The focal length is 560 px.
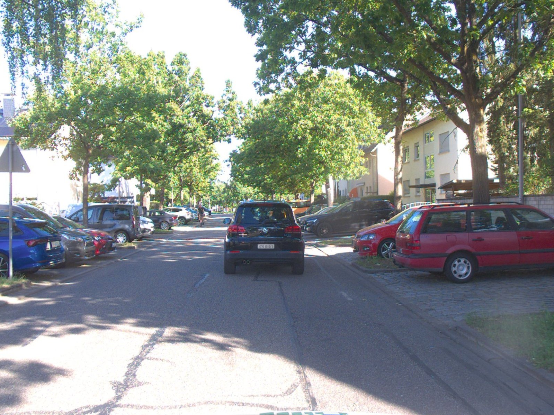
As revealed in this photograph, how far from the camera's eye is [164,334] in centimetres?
721

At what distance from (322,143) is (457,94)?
22.0 m

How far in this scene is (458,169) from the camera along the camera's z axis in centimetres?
3747

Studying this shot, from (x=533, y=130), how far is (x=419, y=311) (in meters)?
13.9

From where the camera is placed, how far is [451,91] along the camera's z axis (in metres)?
14.4

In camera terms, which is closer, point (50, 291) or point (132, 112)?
point (50, 291)

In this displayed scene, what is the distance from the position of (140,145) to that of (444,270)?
15.5 meters

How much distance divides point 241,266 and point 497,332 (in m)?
6.30

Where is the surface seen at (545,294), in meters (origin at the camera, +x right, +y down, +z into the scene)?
(4.51, 1.40, 9.41)

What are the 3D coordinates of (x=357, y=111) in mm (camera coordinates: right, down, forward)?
(5421, -6191, 37616)

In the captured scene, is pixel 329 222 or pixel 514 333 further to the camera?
pixel 329 222

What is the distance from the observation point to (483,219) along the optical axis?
1106 cm

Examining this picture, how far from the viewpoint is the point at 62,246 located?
45.5 ft

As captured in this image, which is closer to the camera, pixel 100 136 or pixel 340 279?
pixel 340 279

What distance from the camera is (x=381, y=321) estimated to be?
7857mm

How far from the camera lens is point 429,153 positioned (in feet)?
142

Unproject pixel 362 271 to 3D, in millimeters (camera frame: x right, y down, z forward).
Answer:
(2105, 1513, 13766)

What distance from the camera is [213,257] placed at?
59.5 ft

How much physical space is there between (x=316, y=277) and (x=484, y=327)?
5998 millimetres

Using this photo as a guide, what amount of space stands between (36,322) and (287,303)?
3.93 meters

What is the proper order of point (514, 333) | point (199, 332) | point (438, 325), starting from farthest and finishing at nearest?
point (438, 325) → point (199, 332) → point (514, 333)

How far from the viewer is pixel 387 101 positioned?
23.2m

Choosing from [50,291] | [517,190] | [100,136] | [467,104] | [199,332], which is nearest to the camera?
[199,332]
